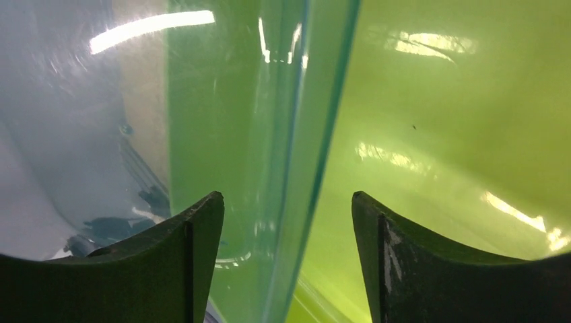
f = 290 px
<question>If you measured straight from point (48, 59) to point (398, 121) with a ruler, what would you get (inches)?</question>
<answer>24.7 inches.</answer>
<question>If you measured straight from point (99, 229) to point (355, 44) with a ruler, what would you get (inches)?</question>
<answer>18.3 inches.</answer>
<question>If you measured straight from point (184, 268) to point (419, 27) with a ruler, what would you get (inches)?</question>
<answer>6.4 inches.</answer>
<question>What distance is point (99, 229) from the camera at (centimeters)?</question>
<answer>45.1 centimeters.</answer>
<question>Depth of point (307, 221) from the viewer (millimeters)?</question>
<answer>258 millimeters.</answer>
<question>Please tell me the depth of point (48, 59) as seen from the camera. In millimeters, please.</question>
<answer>518 millimeters.</answer>
